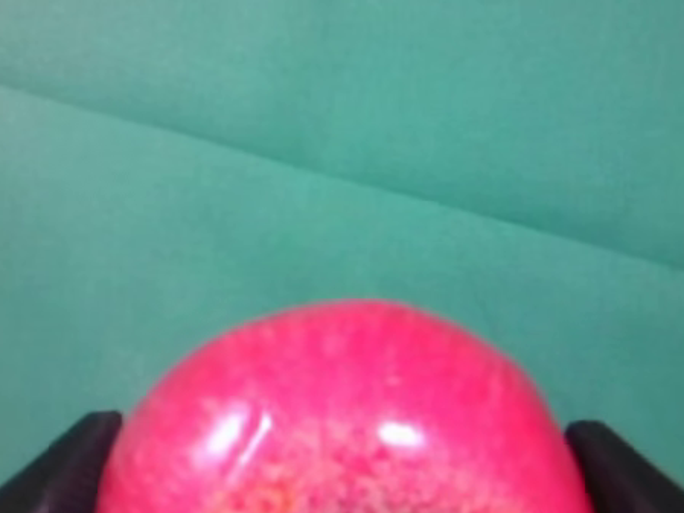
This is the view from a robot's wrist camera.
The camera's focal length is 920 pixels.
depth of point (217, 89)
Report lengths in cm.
roughly 22.2 centimetres
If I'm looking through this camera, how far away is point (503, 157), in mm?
roughly 221 millimetres
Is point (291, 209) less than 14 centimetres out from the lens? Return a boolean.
false
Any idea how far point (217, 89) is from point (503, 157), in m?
roughly 0.070 metres
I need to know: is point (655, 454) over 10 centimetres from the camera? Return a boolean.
true
